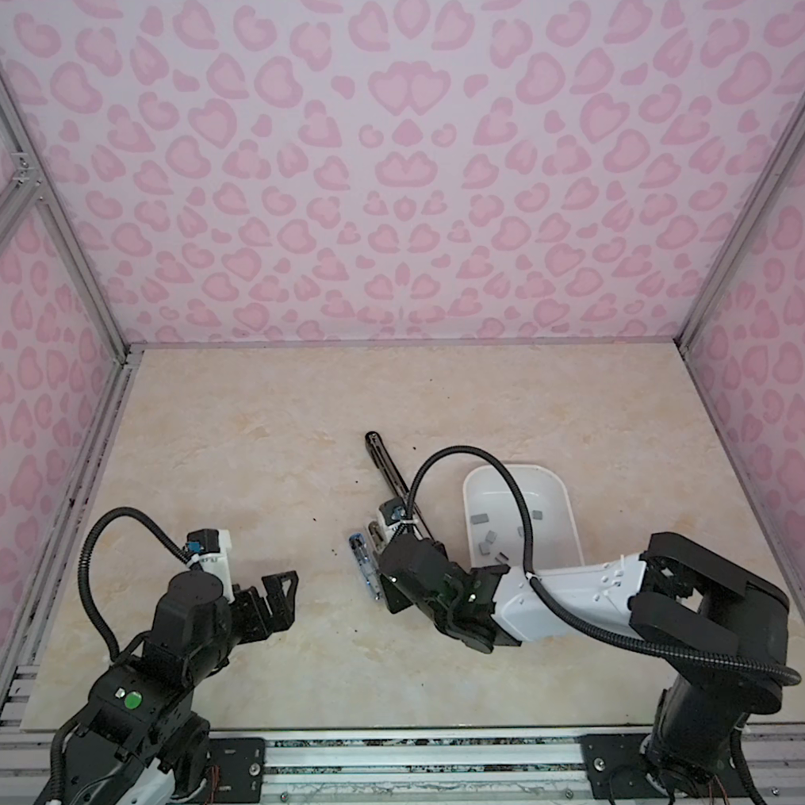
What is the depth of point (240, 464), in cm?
105.2
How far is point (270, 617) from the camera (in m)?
0.725
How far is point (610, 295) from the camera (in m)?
1.179
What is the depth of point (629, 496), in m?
1.006
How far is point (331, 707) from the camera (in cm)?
80.3
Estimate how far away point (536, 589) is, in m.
0.578
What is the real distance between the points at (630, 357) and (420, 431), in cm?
47.1
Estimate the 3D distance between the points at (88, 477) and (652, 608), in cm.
94.0
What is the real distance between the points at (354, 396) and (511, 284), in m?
0.376
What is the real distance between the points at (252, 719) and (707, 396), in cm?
102.5
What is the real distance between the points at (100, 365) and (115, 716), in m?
0.822
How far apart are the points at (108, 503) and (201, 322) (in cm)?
41.2
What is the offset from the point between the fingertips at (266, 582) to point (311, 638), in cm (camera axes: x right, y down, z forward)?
5.8, 9.5, 4.4
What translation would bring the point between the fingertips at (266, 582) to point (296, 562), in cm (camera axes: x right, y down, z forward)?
2.6, 0.7, 12.1
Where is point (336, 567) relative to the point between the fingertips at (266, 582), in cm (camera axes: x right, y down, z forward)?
9.0, 1.3, 11.4
